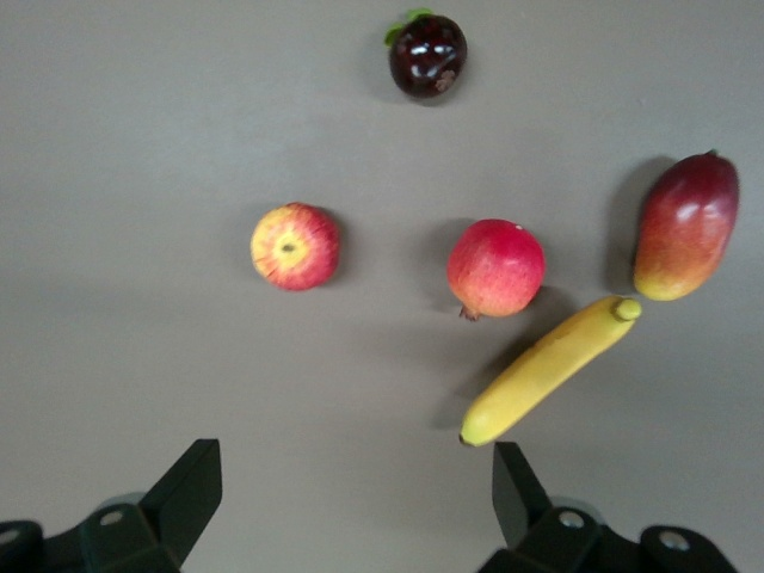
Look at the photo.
Operator: To put a marker next to the banana on the side farthest from the apple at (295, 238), should it go on the left or right of the banana in the photo?
Robot: right
Operator: If motion from the banana's position to the apple's position continued one more equal step, would it end up to the right or left of the apple?
Robot: left
Operator: In a Cartesian frame with y pointing up over the image, would subtracting the y of the banana from the y of the apple give a negative or positive number?
Robot: positive
